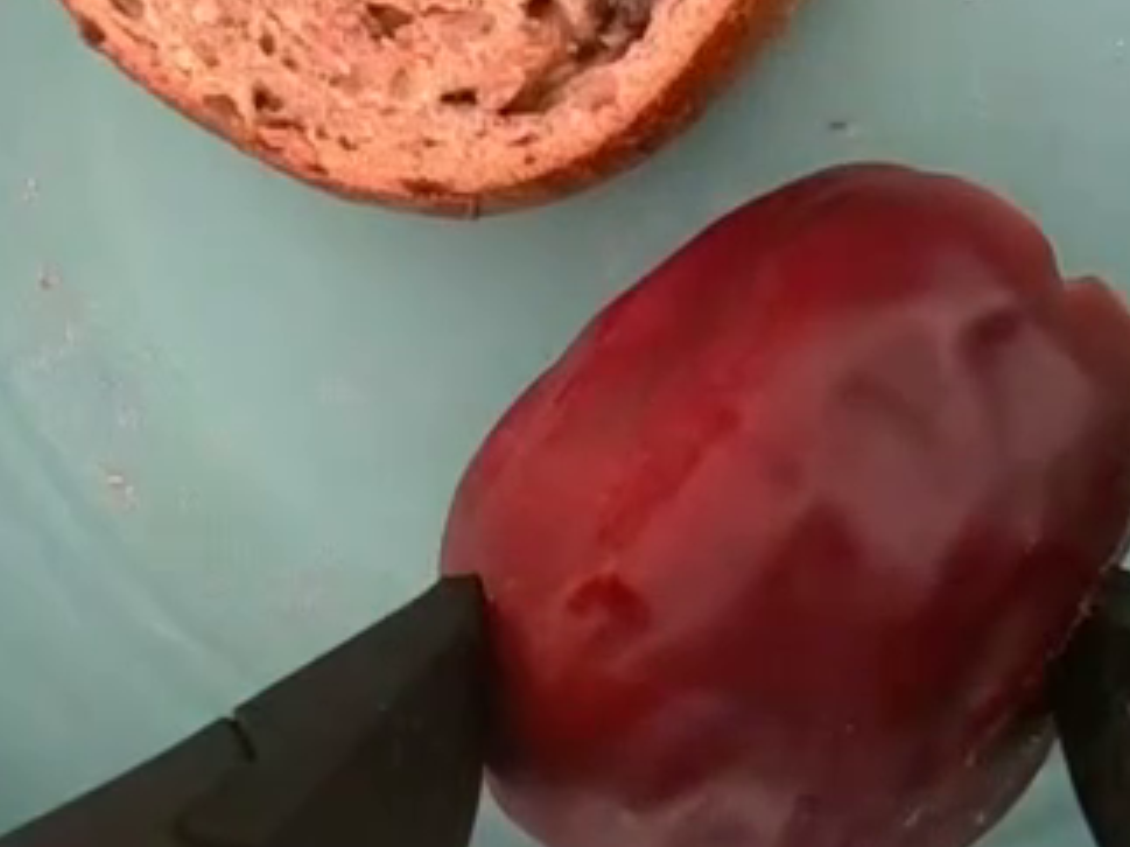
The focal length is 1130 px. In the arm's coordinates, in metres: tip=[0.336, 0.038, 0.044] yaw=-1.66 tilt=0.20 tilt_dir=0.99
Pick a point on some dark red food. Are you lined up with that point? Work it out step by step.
Dark red food: pixel (809, 537)
Going straight down, the gripper lands at: (763, 611)
Offset right in the image ≈ 0.005 m
Offset up in the image ≈ 0.012 m
Image right, in the arm's axes = (cos(yaw), sin(yaw)) = (cos(-1.66), sin(-1.66)) = (-0.089, -0.996)
Image up, in the arm's axes = (-sin(yaw), cos(yaw)) = (0.996, -0.089)
Move = offset right × image right + offset up × image up = 0.005 × (-0.089, -0.996) + 0.012 × (0.996, -0.089) = (0.012, -0.006) m
New position = tip + move = (0.336, 0.038) + (0.012, -0.006) = (0.348, 0.032) m
Distance to move = √(0.012² + (-0.006)²) = 0.013 m
Lined up (within 0.02 m)? 0.013 < 0.02, so yes
